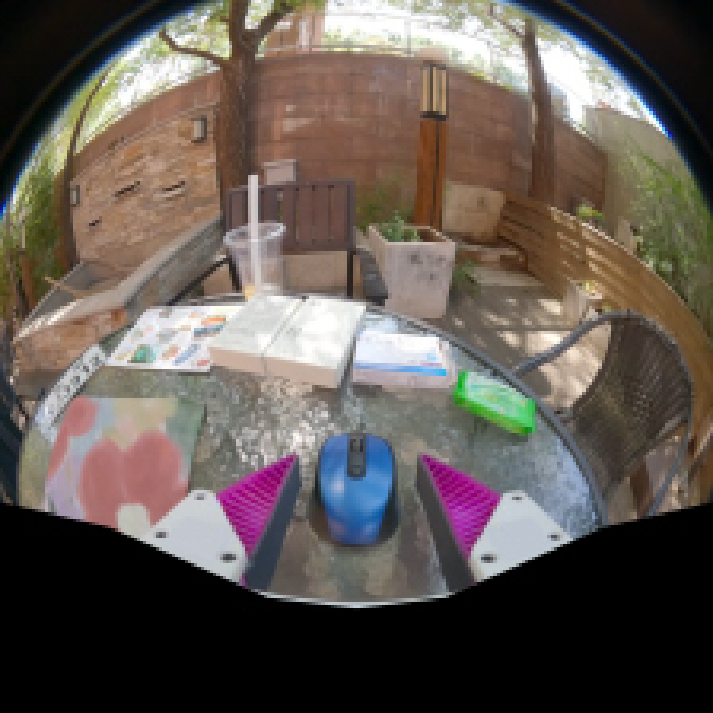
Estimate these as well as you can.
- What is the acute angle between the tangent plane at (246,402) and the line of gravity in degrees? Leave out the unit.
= 90
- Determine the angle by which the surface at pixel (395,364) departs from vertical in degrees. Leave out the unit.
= 89
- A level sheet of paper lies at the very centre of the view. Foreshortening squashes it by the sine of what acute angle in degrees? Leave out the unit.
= 42
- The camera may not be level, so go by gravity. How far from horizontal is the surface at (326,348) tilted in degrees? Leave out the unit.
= 2
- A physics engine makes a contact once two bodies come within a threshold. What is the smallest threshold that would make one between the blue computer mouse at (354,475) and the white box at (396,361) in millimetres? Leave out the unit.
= 77
